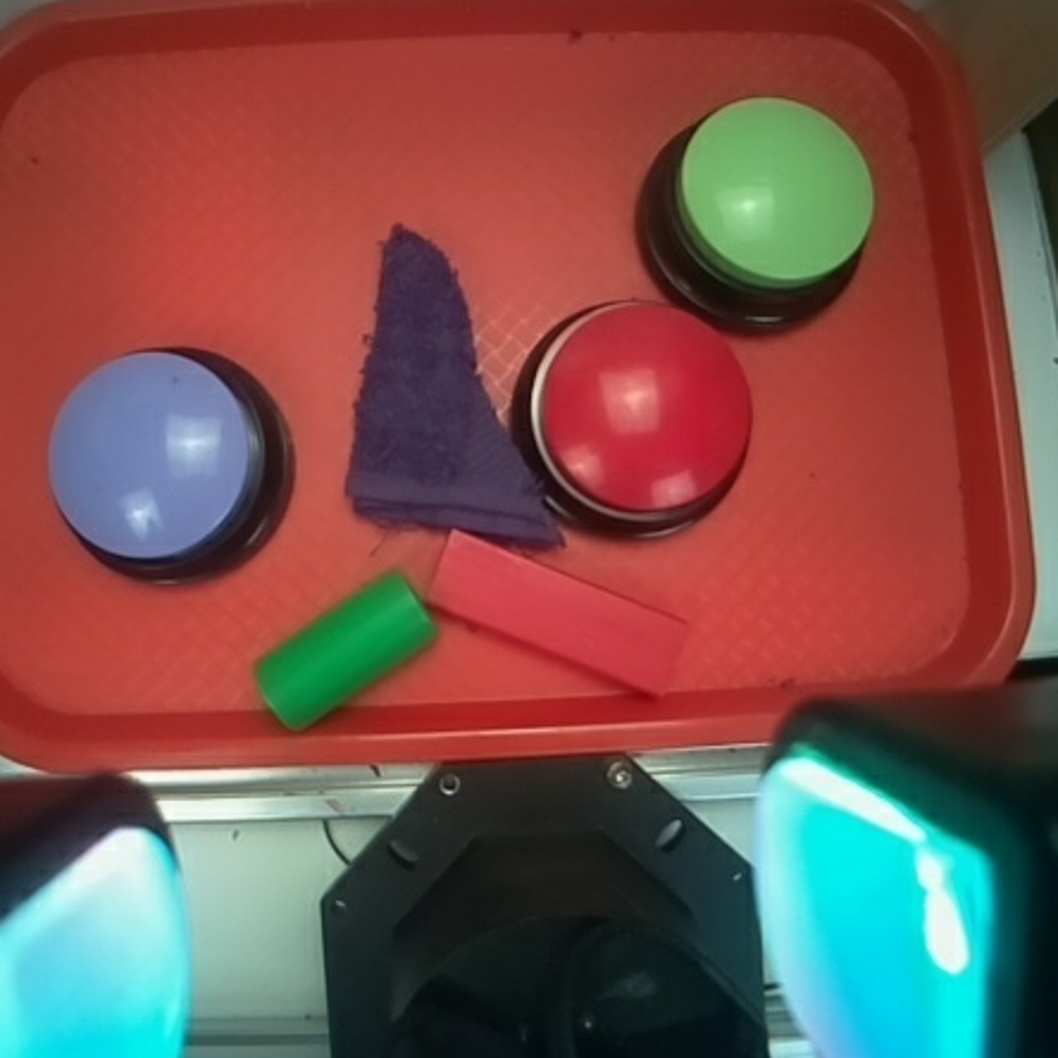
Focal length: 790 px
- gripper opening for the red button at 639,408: 0.08 m
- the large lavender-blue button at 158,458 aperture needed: 0.07 m
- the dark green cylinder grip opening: 0.03 m
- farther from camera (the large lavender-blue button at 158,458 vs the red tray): The red tray
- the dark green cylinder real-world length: 0.06 m
